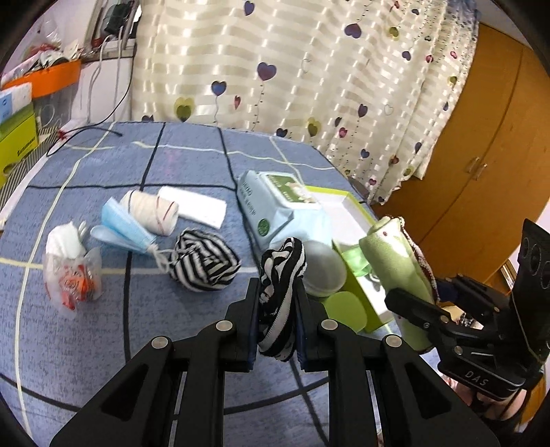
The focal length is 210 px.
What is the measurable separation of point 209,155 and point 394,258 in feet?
1.371

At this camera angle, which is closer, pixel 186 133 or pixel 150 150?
pixel 150 150

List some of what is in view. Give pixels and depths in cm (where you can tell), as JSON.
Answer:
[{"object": "bandage roll", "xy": [151, 208], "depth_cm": 22.2}, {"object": "blue face mask", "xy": [123, 224], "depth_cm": 19.1}, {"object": "black-and-white striped sock", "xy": [279, 285], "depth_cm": 9.9}, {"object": "wipes pack", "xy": [275, 206], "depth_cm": 27.3}, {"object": "plastic bag", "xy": [68, 271]}, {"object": "round grey lid", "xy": [323, 271], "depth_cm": 22.6}]

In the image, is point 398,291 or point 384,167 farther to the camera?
point 384,167

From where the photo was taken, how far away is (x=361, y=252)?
0.293 metres

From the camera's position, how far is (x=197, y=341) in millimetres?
68

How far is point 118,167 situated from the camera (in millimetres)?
300

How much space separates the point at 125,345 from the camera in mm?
143

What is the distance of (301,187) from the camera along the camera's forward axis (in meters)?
0.316

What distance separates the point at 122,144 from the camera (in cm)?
35.0

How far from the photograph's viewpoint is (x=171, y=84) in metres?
0.438

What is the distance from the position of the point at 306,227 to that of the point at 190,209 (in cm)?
15.8

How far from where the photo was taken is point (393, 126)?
771 millimetres

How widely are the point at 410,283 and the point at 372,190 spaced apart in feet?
3.458

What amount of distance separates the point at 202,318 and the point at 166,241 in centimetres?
11.0

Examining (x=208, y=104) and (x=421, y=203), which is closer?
(x=208, y=104)

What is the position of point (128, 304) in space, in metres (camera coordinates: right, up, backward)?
(-0.150, -0.076, -0.172)

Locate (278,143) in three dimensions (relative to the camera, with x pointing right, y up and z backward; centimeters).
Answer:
(1.5, 26.7, -61.1)
